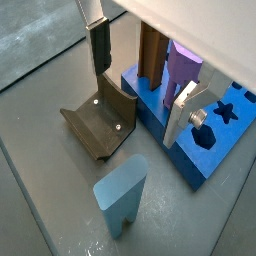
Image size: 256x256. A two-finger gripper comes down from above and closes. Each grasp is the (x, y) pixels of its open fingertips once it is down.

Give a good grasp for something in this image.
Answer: [[104, 171], [139, 219]]

